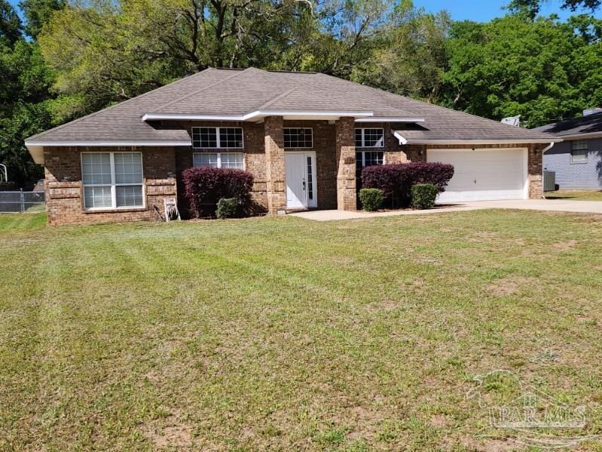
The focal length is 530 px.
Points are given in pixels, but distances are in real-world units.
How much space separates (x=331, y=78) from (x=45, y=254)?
52.7ft

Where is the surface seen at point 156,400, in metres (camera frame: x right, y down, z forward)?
(-1.03, 1.24, 3.73)

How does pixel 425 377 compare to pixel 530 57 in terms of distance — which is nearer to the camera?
pixel 425 377

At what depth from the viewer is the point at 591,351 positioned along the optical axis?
4.32m

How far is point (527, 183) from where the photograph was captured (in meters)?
21.1

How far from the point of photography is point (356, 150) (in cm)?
1898

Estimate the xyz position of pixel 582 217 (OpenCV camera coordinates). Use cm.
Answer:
(670, -20, 1250)

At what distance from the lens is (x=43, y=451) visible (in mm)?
3125

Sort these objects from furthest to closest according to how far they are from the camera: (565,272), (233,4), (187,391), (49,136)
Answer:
(233,4) → (49,136) → (565,272) → (187,391)

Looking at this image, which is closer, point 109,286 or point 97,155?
point 109,286

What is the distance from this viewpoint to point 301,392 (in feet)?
12.5

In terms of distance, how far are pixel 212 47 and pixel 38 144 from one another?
1800 cm

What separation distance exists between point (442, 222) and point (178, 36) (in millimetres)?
22826

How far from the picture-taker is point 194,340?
16.1 feet

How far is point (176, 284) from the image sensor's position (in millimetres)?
7102

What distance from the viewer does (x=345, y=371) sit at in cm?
413

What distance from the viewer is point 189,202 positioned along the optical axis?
57.0 ft

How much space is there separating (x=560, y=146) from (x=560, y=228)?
2154cm

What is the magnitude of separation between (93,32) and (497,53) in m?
29.3

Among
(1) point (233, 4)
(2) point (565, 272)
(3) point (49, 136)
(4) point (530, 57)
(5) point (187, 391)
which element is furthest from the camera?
(4) point (530, 57)

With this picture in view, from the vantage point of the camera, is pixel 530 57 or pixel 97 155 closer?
pixel 97 155

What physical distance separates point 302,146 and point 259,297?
12966 millimetres

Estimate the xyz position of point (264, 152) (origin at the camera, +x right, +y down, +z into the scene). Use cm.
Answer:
(-126, -257, 1830)
